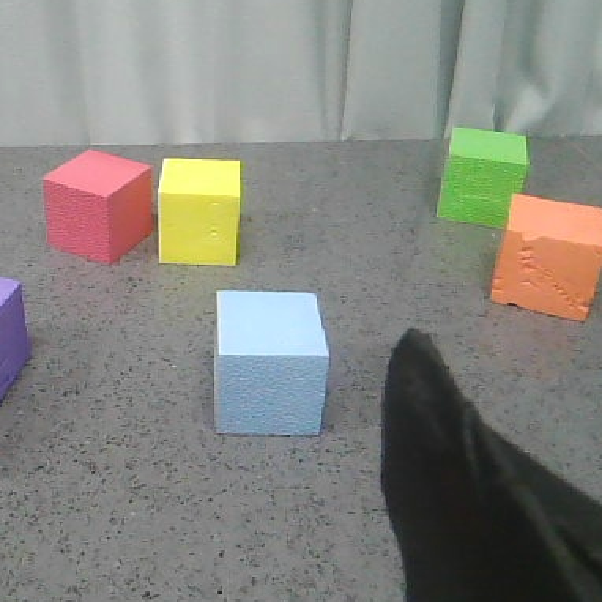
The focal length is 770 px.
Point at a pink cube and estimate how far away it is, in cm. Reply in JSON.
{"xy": [100, 194], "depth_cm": 56.0}
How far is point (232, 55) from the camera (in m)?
0.742
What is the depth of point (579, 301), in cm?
53.1
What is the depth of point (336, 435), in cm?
44.2
